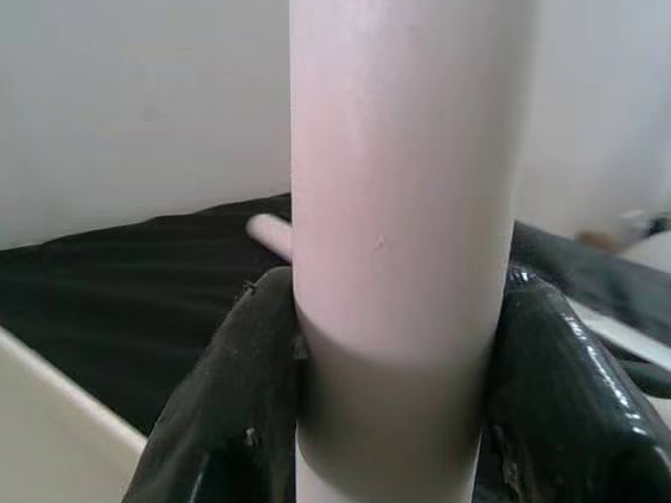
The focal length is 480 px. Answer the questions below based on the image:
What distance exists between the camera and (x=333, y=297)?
6.9cm

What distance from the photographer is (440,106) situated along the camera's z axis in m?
0.060

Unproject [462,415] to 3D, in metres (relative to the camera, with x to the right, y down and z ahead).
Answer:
(0.020, 0.026, 0.074)

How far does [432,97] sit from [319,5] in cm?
2.0

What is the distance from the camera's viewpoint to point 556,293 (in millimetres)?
74

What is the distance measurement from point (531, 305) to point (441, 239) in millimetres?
20

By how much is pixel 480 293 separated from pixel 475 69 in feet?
0.100

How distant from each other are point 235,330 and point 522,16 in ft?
0.190

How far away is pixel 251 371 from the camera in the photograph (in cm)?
6.2

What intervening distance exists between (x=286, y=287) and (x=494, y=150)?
0.040 metres

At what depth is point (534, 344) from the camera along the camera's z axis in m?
0.066

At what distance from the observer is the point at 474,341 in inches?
2.75

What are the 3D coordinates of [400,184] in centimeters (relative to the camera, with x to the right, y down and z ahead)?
(0.8, -0.9, 6.2)

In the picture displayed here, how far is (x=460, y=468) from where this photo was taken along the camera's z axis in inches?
3.13

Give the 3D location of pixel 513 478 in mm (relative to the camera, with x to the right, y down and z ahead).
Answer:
(24, 31, 63)

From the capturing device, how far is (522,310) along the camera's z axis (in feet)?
0.234

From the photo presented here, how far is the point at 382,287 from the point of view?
0.065 m
